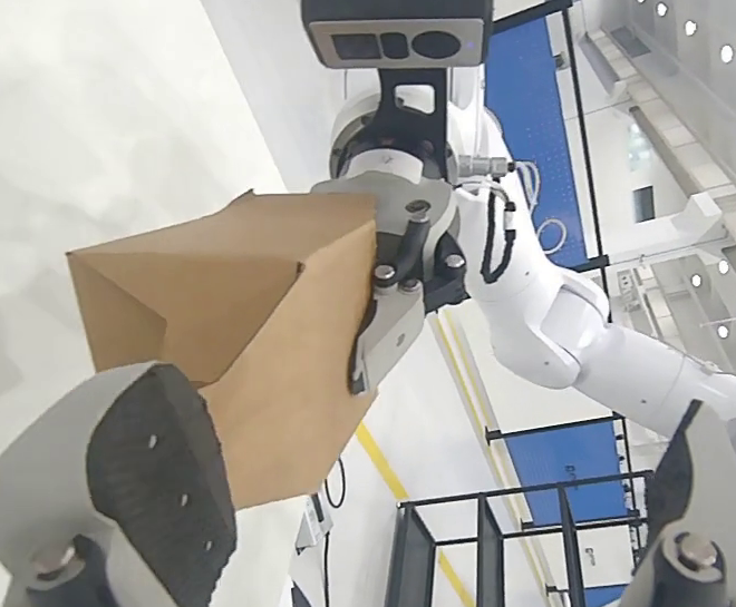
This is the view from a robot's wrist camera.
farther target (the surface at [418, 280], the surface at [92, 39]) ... surface at [92, 39]
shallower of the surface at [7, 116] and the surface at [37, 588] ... surface at [37, 588]
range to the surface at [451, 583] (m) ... 2.538
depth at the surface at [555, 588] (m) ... 3.578
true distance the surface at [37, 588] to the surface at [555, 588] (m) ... 4.312
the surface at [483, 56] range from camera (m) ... 0.210
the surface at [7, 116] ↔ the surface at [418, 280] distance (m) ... 0.284
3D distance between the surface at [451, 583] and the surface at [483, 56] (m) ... 2.805
